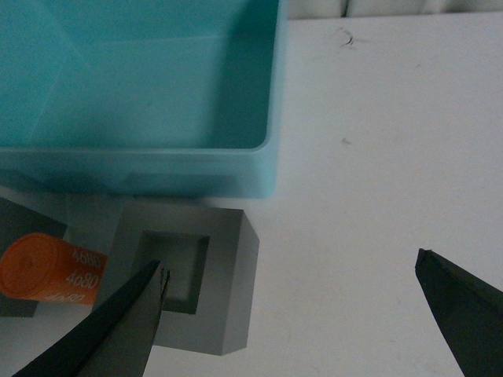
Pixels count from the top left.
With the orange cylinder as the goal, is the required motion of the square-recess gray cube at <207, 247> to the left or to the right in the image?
Left.
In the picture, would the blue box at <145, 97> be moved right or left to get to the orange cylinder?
Left.
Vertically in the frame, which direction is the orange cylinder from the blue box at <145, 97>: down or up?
Down.
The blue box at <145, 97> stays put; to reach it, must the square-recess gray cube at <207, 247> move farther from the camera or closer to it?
Farther.
